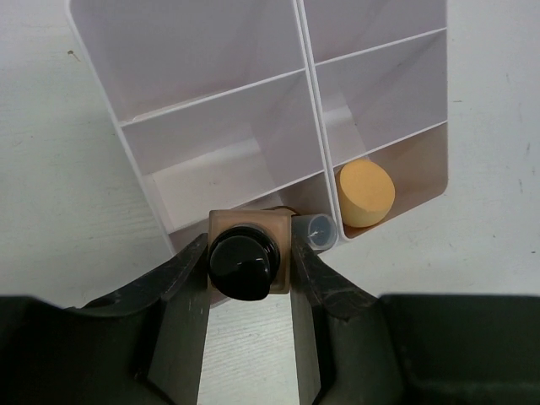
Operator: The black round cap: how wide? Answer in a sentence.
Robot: The black round cap measures 25 millimeters across.
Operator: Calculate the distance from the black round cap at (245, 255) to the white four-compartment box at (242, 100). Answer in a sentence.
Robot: Between the black round cap at (245, 255) and the white four-compartment box at (242, 100), the distance is 92 millimeters.
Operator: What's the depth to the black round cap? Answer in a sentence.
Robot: In camera coordinates, the black round cap has a depth of 116 millimeters.
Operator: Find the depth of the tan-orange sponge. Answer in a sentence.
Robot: The tan-orange sponge lies at roughly 206 millimeters from the camera.
